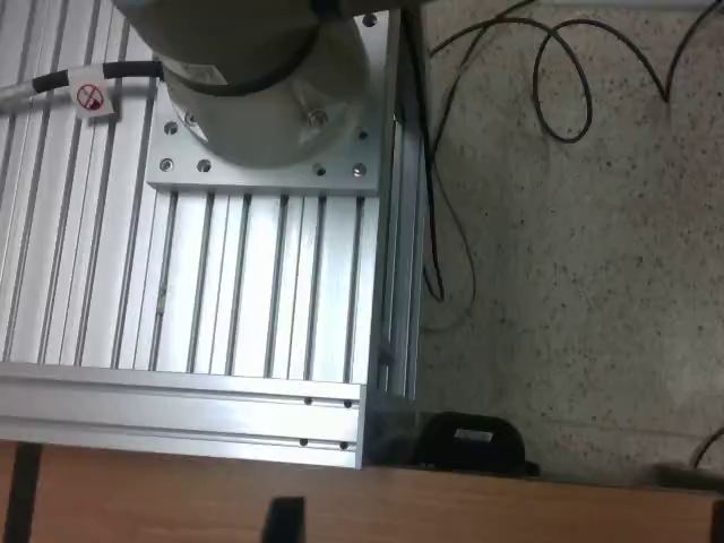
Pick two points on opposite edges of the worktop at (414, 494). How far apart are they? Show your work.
True size ≈ 52.5 cm
Edges: (37, 494), (698, 494)
Size in the image = 698 - 37 = 661 px
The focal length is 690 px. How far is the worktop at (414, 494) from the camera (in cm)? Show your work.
Distance = focal length * true size / size in the image = 690 * 52.5 / 661 = 54.8 cm
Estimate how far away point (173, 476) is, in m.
0.569
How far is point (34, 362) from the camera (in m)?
0.547
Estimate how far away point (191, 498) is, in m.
0.563
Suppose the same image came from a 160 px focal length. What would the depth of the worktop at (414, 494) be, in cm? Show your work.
Distance = focal length * true size / size in the image = 160 * 52.5 / 661 = 12.7 cm
